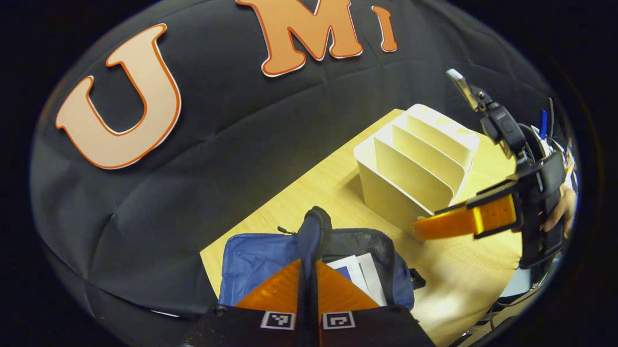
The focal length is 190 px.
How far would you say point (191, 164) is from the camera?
0.351 meters

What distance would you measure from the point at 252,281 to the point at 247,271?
28 mm

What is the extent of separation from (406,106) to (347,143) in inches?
21.10

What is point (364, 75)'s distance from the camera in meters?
0.547

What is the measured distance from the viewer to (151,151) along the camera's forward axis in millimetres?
271

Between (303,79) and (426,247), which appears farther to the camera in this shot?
(303,79)

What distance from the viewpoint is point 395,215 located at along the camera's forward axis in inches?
14.62

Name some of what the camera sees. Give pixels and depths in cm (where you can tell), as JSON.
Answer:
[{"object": "black cloth wall", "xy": [212, 167], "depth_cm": 39.0}, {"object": "schoolbag", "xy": [257, 261], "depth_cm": 32.6}, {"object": "wooden table", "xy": [469, 275]}]

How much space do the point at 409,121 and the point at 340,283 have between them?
57.8 centimetres

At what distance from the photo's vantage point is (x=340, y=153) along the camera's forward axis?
0.645 m

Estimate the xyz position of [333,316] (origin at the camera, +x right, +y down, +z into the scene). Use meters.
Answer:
(0.012, 0.071, 0.057)

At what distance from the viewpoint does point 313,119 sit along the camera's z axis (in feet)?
1.678

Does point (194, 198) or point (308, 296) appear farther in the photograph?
point (194, 198)

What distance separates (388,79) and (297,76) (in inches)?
19.56

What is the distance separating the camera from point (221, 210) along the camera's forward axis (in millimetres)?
466

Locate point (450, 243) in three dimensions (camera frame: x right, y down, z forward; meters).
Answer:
(0.339, 0.176, 0.305)

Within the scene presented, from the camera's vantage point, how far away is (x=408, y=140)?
1.451 feet

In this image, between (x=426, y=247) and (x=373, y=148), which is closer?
(x=426, y=247)
